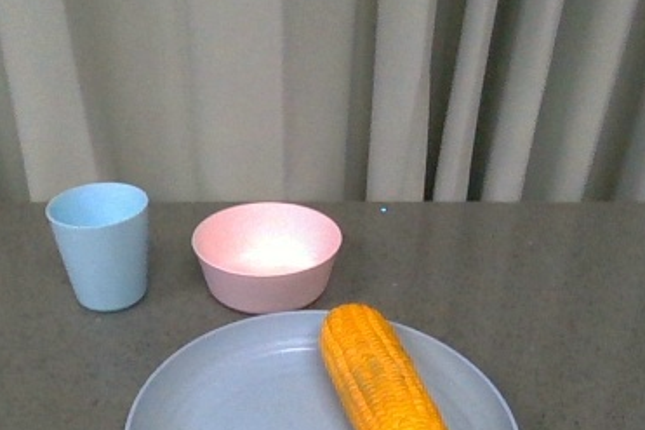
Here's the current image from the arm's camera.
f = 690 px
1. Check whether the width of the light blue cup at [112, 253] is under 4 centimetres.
No
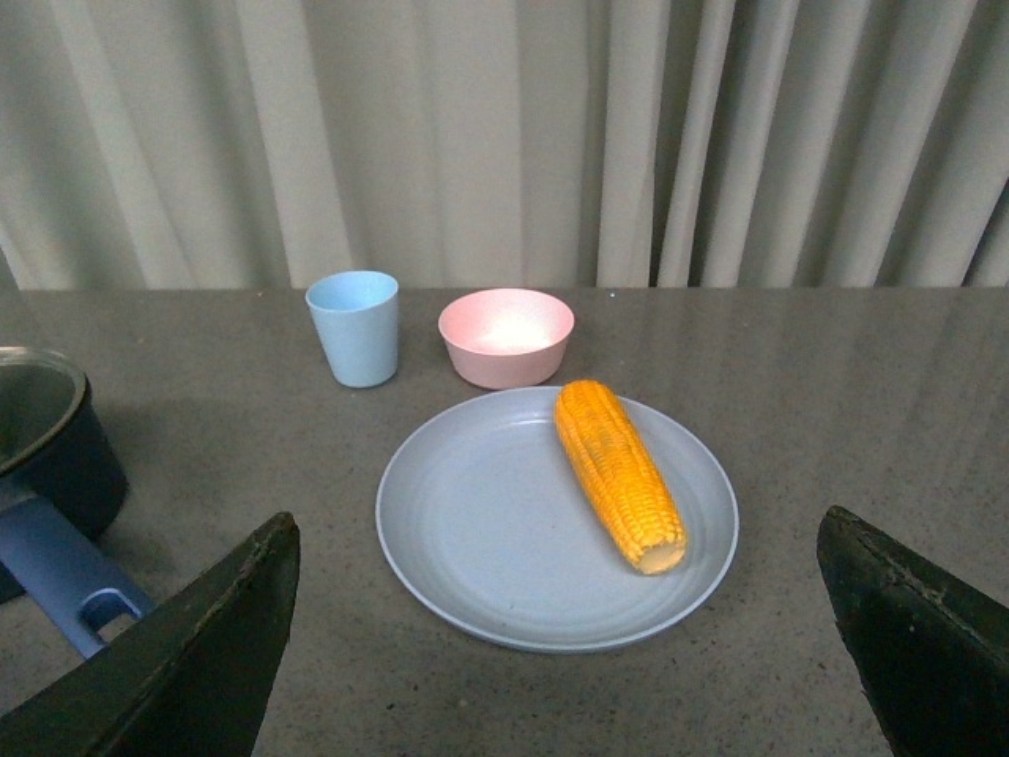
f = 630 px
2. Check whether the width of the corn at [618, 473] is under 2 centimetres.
No
